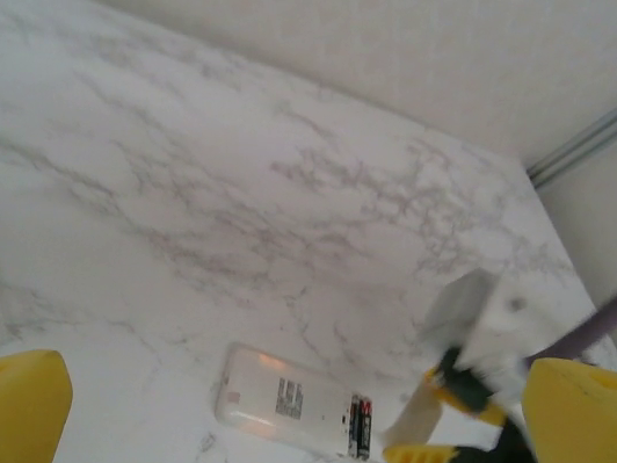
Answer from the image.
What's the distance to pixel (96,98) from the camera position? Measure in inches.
Roughly 15.6 in
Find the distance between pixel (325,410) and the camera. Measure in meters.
Roughly 0.338 m
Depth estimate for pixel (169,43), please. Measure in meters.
Roughly 0.488 m
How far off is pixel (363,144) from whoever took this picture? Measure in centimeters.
Roughly 59.1 cm
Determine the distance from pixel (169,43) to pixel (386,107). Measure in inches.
Roughly 12.8 in
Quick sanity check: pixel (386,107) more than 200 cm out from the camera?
No
